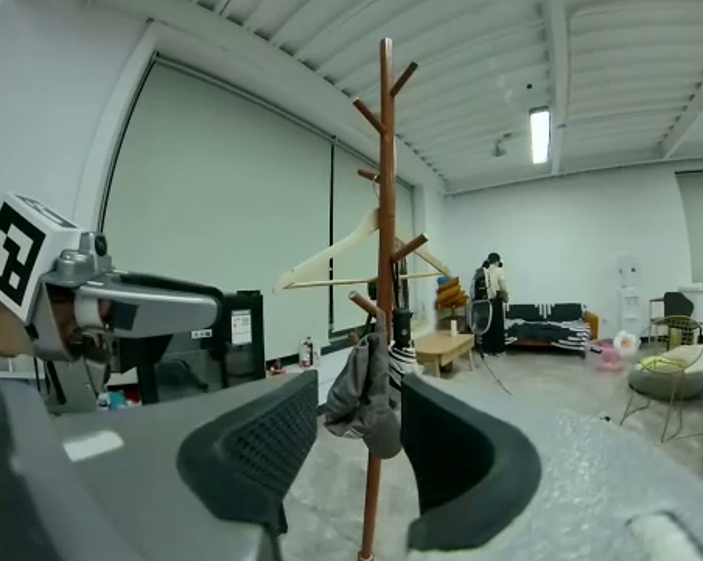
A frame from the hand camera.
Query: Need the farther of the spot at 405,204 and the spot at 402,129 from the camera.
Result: The spot at 405,204
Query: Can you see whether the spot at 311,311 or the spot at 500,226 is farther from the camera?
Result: The spot at 500,226
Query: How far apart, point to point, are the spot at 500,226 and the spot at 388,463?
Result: 3.69 m
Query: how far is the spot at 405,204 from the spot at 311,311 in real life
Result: 2.19 m
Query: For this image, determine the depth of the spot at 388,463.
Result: 1.18 m
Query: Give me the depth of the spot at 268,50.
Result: 1.25 m
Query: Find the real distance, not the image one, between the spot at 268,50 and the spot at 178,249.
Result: 1.59 m
